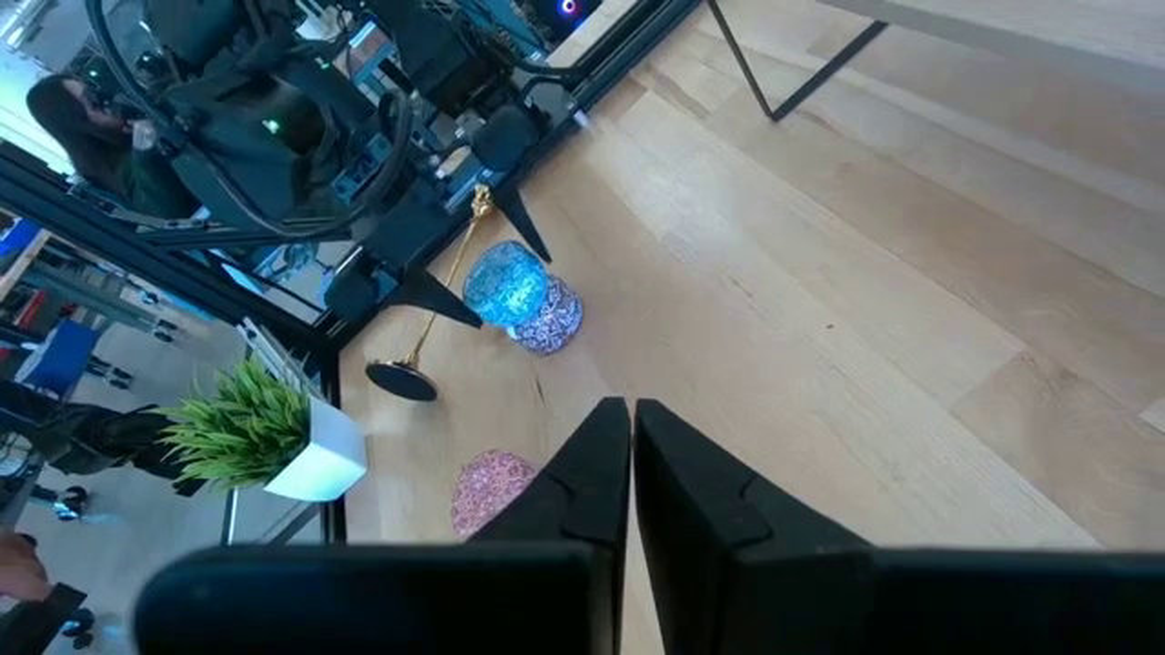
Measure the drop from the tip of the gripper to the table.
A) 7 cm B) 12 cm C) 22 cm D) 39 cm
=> C
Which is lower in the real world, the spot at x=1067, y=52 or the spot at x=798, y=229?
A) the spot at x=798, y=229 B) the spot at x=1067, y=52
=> A
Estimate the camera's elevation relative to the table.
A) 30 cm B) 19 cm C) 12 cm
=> A
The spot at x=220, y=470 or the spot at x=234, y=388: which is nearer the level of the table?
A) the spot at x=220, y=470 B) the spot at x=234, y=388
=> A
